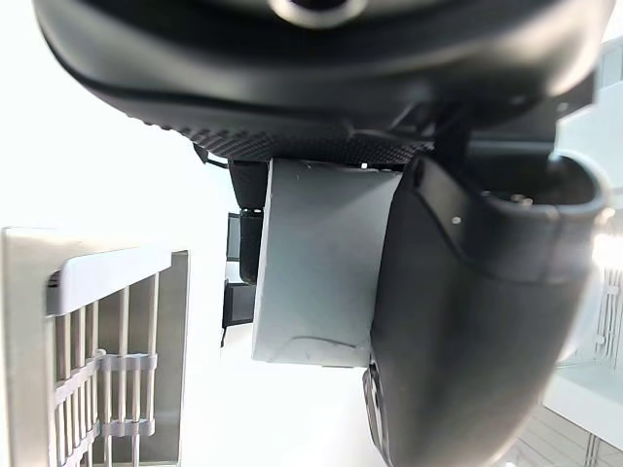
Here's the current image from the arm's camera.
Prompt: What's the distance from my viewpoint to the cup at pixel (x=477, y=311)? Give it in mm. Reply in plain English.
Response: I'd estimate 45 millimetres.

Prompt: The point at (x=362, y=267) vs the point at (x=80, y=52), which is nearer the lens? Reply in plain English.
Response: the point at (x=80, y=52)

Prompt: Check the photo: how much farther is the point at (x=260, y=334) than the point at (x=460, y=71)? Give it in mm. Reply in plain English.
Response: The point at (x=260, y=334) is 43 millimetres farther back.

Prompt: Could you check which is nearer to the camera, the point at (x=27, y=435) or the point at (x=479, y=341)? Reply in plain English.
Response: It's the point at (x=479, y=341).

